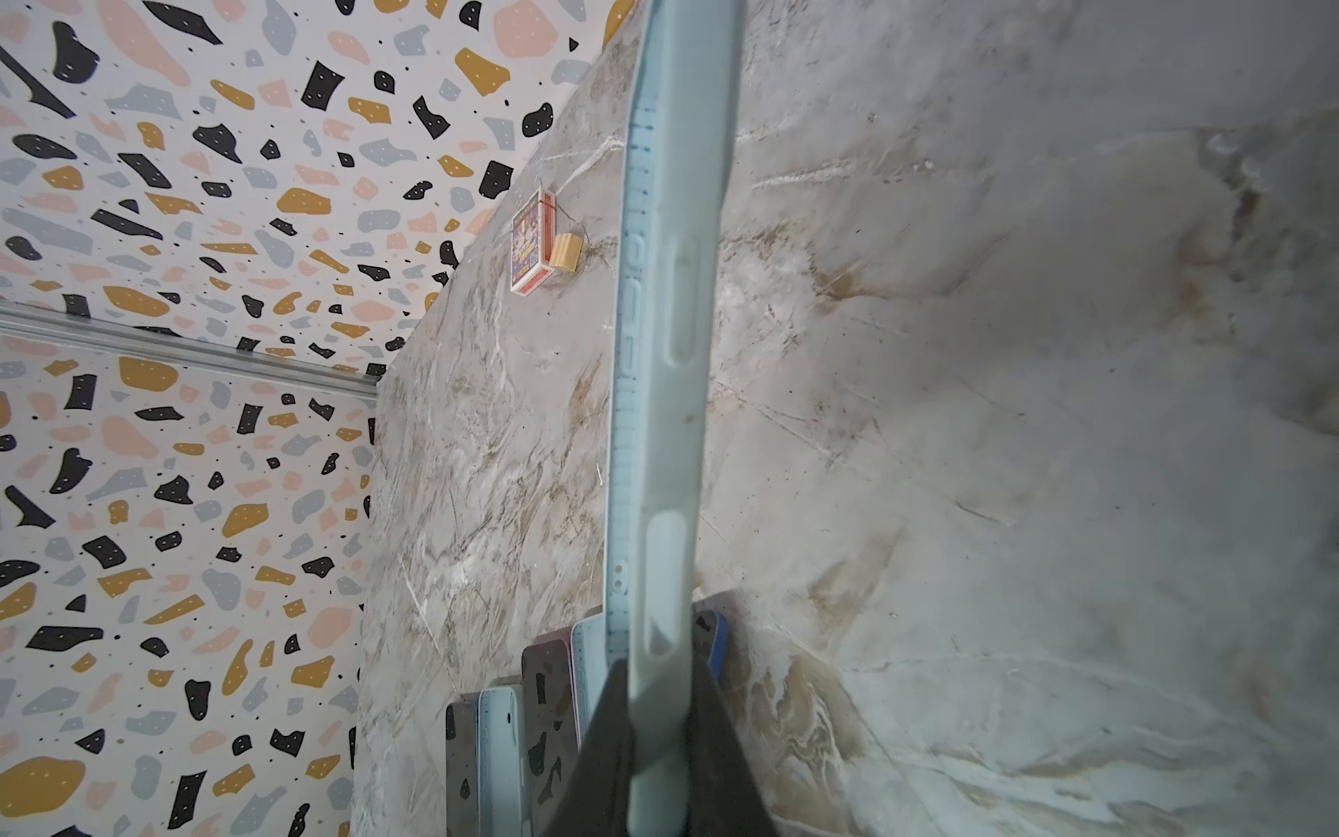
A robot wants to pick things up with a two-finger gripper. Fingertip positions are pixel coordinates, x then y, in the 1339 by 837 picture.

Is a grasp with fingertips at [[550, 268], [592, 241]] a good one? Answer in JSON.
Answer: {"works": false, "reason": "blocked"}

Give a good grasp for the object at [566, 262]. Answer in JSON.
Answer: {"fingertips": [[568, 292], [572, 221]]}

